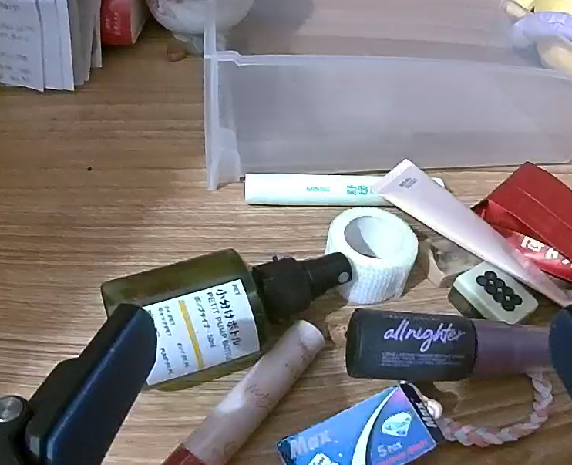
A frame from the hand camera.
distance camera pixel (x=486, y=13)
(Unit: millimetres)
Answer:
353 millimetres
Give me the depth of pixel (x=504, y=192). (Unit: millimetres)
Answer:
222 millimetres
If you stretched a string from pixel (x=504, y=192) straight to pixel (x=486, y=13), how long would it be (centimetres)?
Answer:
22.4 centimetres
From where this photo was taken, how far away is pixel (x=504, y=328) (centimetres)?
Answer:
16.3 centimetres
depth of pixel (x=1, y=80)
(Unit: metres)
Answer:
0.304 metres
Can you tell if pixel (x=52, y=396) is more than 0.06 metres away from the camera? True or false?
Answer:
true
